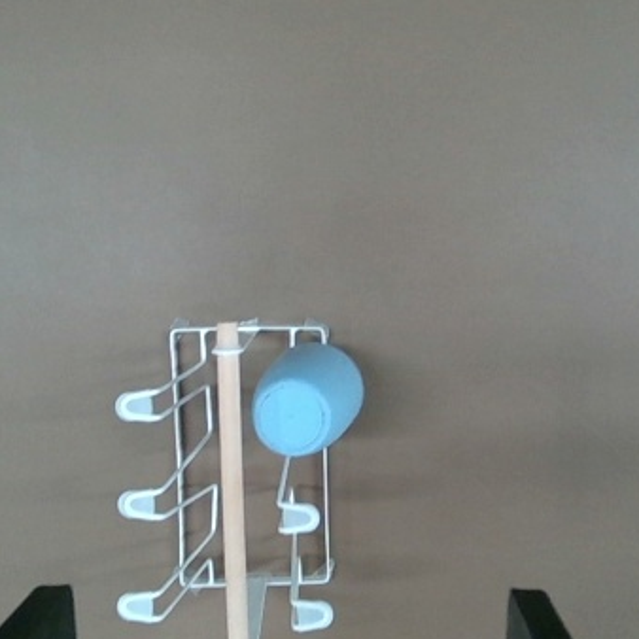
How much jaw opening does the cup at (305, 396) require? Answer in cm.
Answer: I'd put it at 6.8 cm.
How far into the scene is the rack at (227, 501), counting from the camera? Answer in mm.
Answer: Depth: 472 mm.
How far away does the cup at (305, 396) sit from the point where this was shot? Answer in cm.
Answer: It's 48.0 cm away.
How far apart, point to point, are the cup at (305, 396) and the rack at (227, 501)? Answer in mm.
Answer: I get 84 mm.
